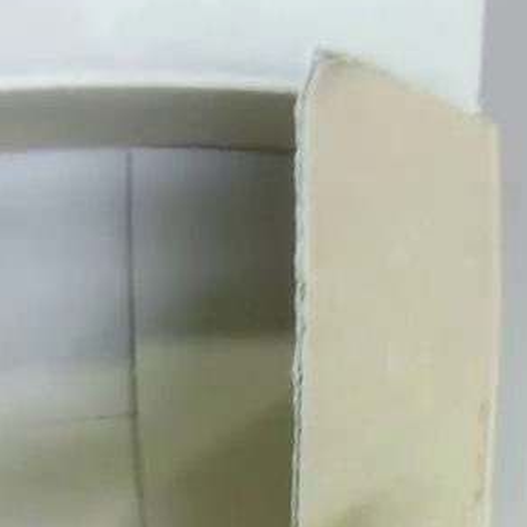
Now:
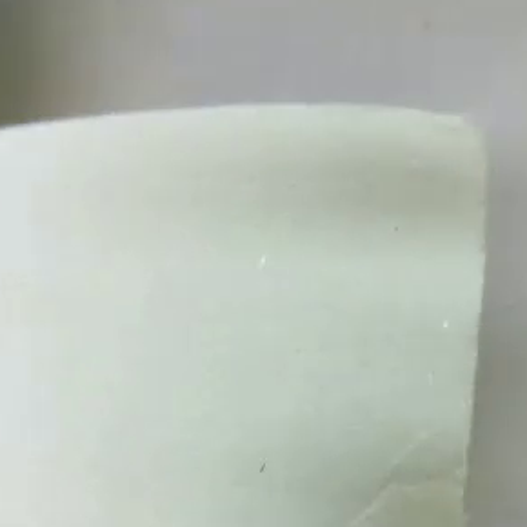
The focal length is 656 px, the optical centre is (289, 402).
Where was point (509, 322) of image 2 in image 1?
out of view
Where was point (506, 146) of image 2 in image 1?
out of view
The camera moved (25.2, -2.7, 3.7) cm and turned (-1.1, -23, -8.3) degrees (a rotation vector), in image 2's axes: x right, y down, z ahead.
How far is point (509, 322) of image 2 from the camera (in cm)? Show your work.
Match in image 1: out of view, so can't triangulate
Depth by eye ≈ 24.3 cm
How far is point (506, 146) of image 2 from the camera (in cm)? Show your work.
Match in image 1: out of view, so can't triangulate
Depth by eye ≈ 22.8 cm
